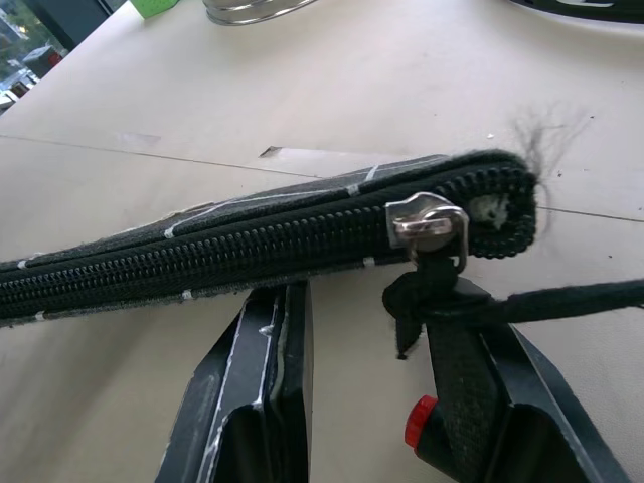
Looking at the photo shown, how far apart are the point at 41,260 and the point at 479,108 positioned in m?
0.183

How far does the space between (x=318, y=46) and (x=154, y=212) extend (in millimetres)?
160

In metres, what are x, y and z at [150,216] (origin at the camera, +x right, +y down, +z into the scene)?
(-0.102, -0.015, 0.243)

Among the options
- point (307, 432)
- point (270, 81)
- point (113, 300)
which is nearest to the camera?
point (307, 432)

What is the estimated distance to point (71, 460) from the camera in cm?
16.6

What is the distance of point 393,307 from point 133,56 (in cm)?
45.9

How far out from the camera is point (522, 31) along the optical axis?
0.672ft

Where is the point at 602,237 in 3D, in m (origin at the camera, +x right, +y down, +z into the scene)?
(0.095, -0.001, 0.131)

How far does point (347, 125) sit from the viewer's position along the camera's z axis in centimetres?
21.8

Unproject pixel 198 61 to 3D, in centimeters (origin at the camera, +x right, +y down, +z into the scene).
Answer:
(-10.3, -15.6, 34.3)

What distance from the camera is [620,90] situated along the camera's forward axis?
162 millimetres

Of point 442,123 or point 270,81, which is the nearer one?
point 442,123

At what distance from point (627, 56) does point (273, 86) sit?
7.67 inches

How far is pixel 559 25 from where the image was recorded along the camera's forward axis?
0.197m

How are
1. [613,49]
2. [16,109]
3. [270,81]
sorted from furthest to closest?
[16,109] > [270,81] > [613,49]

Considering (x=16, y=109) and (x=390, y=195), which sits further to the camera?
(x=16, y=109)

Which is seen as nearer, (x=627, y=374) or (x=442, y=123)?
(x=627, y=374)

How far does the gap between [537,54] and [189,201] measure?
0.657 feet

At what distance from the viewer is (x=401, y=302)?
73 millimetres

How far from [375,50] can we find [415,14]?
37 millimetres

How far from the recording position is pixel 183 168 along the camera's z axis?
0.849 ft

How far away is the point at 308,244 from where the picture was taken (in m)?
0.070

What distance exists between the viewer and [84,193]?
11.52 inches
